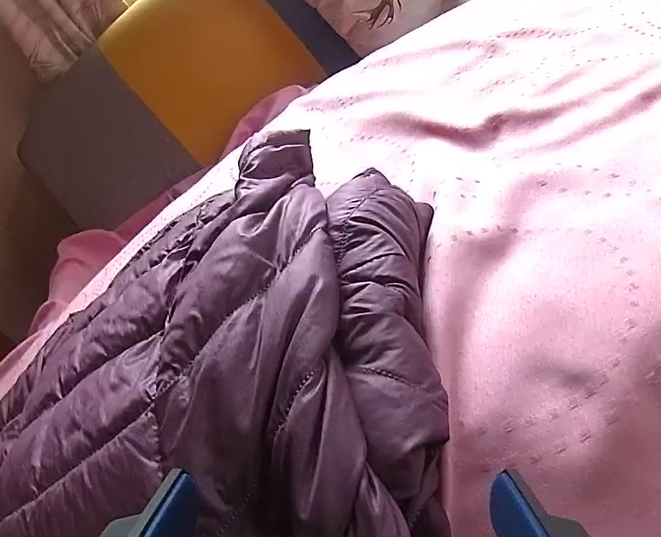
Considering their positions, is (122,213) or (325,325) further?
(122,213)

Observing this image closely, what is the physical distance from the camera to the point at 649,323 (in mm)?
125

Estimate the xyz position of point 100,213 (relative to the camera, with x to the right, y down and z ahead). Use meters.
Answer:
(-0.601, -0.169, 1.093)

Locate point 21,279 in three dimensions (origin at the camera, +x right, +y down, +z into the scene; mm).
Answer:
(-1160, -18, 1431)

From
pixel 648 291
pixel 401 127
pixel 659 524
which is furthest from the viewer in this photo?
pixel 401 127

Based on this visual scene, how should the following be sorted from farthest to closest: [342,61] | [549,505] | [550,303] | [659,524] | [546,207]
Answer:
[342,61]
[546,207]
[550,303]
[549,505]
[659,524]

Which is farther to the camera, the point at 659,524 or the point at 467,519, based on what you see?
the point at 467,519

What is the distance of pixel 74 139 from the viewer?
1.021 m

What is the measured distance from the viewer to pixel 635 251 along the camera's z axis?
0.147 metres

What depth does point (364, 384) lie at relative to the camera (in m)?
0.135

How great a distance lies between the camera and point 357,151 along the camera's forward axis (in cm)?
35.5

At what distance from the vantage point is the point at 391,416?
0.126 m

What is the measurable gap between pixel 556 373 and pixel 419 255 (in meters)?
0.096

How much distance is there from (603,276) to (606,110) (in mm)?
132

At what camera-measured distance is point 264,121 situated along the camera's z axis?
3.169 feet

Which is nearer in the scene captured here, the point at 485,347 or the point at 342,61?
the point at 485,347

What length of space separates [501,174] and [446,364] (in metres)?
0.122

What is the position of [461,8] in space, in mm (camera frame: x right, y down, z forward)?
(149, -319, 464)

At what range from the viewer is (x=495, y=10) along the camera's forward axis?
407 millimetres

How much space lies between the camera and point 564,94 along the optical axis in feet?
0.829

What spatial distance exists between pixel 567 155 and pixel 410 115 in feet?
0.507

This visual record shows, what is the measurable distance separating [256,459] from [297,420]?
0.018m

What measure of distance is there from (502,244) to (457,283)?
2.9 cm
